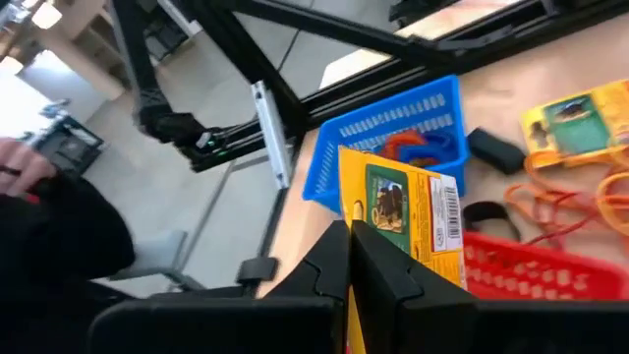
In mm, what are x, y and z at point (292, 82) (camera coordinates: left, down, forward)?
(204, -838, 2758)

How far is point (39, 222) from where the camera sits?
1.781 ft

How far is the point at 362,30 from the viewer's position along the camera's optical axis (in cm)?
36.7

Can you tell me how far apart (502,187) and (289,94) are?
0.30 metres

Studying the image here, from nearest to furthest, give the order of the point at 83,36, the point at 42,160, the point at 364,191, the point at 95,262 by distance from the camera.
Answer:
the point at 364,191, the point at 42,160, the point at 95,262, the point at 83,36

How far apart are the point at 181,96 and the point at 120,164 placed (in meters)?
1.24

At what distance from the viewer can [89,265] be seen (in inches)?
24.57

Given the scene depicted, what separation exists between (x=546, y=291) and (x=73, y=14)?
5988mm

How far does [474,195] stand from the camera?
0.27 metres

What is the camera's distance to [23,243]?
0.52 m

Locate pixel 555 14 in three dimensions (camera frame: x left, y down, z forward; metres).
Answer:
(-0.249, -0.171, 0.327)

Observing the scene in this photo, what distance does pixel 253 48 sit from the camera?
0.42 metres

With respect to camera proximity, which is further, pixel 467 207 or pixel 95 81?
pixel 95 81

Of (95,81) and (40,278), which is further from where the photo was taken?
(95,81)

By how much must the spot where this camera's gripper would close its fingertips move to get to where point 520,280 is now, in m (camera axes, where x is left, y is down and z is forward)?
(-0.113, 0.043, 0.082)

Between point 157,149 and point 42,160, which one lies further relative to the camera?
point 157,149

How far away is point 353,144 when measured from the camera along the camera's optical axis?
38.2cm

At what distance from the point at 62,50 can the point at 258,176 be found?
13.905 ft

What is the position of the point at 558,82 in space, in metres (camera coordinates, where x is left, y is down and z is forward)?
(-0.228, -0.091, 0.296)

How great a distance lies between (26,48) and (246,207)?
4492 mm

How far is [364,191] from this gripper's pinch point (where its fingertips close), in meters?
0.02

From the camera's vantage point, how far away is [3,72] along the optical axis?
405.5 centimetres

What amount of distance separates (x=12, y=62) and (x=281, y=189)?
5.60 m

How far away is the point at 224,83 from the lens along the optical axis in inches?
147.42

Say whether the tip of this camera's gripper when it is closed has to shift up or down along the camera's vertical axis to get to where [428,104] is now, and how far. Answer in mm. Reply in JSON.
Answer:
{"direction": "up", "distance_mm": 94}

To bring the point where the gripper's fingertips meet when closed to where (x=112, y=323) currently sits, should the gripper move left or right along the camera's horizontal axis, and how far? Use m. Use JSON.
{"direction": "left", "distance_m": 0.033}

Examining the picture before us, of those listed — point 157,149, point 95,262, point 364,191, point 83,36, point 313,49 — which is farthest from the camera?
point 83,36
